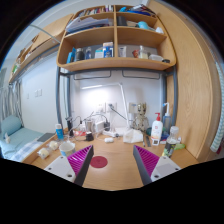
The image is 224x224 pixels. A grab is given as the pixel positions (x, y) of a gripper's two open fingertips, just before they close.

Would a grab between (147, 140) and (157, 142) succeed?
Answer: No

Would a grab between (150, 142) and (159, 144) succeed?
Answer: Yes

